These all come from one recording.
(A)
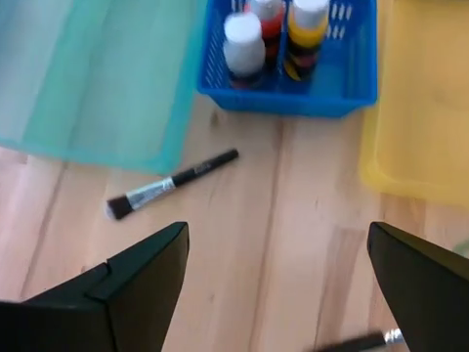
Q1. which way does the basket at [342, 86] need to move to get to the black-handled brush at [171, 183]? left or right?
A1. Left.

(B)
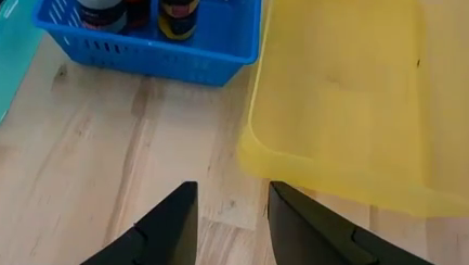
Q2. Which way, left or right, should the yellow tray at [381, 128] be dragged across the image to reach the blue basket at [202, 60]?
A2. Left.

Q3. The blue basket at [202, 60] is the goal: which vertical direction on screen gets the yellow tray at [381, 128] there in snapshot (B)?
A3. Up.

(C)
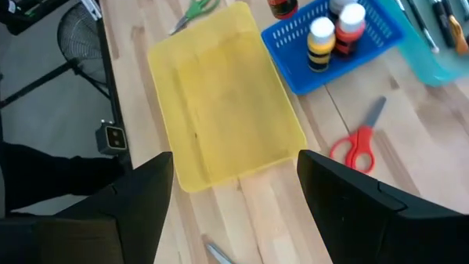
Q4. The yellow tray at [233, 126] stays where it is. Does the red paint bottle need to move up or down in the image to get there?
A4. Down.

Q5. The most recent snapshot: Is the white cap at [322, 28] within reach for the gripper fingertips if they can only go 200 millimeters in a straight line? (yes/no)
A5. No.

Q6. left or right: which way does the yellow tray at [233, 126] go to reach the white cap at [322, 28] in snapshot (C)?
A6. Right.

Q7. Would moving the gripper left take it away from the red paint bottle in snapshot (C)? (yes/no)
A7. Yes.

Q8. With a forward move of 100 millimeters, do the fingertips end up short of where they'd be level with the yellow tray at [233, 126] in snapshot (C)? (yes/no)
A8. Yes.

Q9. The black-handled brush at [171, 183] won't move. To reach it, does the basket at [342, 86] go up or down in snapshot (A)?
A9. Down.

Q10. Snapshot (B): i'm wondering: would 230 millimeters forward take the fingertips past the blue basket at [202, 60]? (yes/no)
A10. Yes.

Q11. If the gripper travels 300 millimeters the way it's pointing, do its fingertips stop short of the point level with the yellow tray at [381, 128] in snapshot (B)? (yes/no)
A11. No.

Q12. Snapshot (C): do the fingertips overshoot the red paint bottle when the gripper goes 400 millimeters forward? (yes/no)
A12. Yes.

